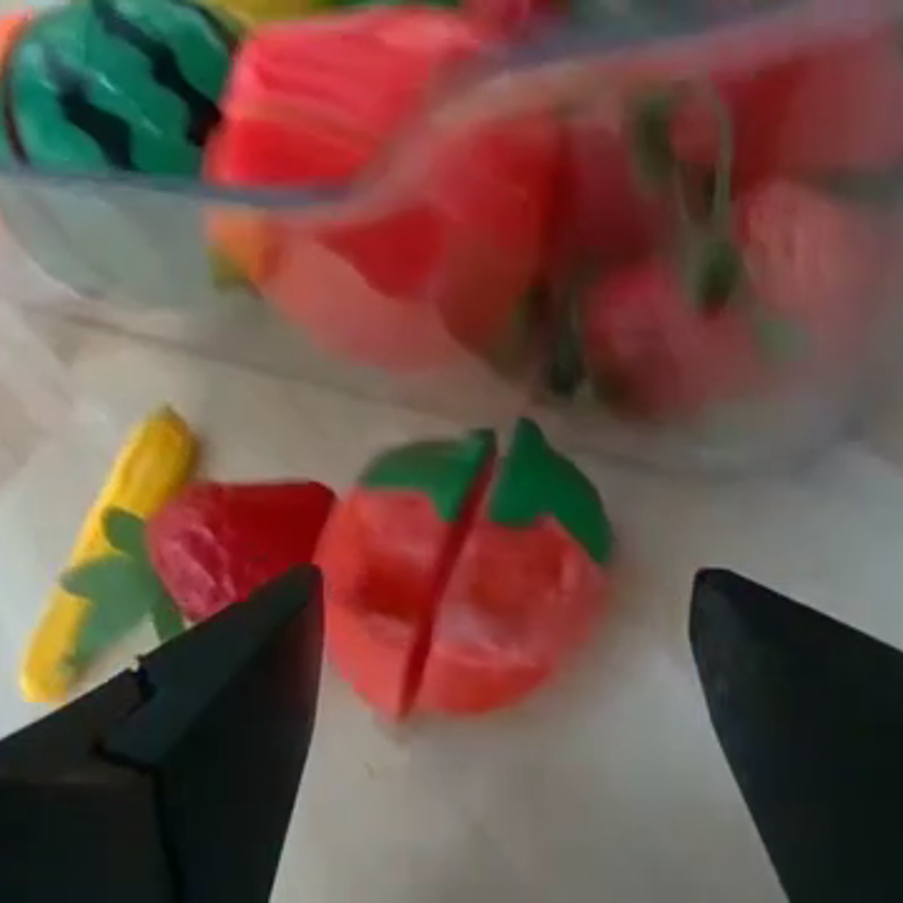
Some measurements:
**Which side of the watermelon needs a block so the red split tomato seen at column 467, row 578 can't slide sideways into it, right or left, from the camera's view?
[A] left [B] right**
B

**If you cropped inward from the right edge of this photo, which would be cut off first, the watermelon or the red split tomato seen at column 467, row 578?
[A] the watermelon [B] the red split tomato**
B

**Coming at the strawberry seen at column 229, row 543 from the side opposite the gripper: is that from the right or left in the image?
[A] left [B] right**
A

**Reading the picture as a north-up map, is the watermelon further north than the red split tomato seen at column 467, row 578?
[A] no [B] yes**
B

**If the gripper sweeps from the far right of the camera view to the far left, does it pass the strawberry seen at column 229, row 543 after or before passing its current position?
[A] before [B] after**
B

